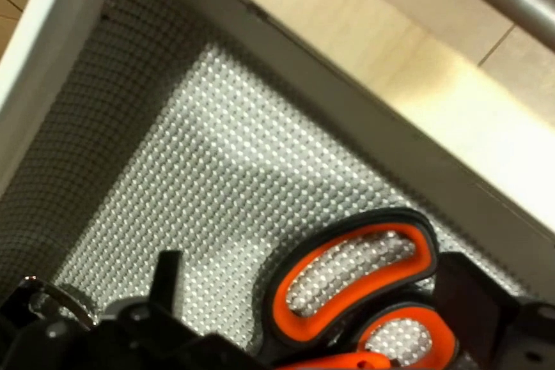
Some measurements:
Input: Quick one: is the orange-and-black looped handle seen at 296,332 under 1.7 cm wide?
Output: No.
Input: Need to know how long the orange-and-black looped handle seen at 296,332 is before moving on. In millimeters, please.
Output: I'd guess 90 mm.
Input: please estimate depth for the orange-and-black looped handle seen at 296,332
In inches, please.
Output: Estimated at 8.8 in.
